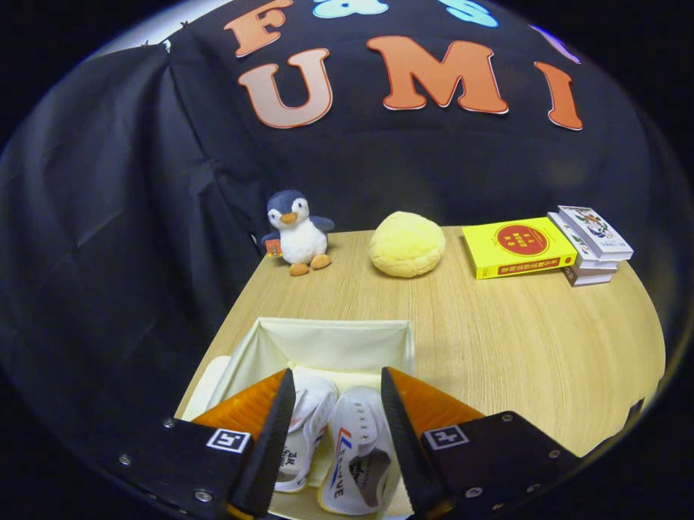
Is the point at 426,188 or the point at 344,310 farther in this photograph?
the point at 426,188

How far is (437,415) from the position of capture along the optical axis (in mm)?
81

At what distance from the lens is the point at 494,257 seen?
47.4cm

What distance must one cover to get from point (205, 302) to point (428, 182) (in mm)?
963

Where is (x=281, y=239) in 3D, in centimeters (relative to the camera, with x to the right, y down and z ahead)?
(-15.6, -5.9, 58.7)

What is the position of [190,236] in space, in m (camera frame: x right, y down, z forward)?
(-0.578, -0.110, 0.796)

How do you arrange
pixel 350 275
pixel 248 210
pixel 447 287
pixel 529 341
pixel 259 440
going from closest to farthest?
1. pixel 259 440
2. pixel 529 341
3. pixel 447 287
4. pixel 350 275
5. pixel 248 210

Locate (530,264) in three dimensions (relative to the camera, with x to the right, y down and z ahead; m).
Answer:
(0.398, 0.006, 0.434)

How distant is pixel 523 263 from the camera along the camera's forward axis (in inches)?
17.23

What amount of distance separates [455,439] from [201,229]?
965 mm

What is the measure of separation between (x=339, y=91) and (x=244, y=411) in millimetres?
766

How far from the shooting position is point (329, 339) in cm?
27.8

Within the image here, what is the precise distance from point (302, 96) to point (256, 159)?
0.31 metres

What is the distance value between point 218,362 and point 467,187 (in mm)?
822

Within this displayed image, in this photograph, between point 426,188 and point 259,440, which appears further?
point 426,188

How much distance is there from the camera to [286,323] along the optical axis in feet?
0.92

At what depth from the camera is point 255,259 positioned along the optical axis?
1.00 meters

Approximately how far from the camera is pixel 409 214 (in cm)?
55.8

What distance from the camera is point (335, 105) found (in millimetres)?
577

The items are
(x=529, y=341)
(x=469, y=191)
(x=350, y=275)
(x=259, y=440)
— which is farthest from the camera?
(x=469, y=191)

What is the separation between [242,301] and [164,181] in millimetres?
594

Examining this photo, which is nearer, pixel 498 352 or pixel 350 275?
pixel 498 352

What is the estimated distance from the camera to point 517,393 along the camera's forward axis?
0.875 ft
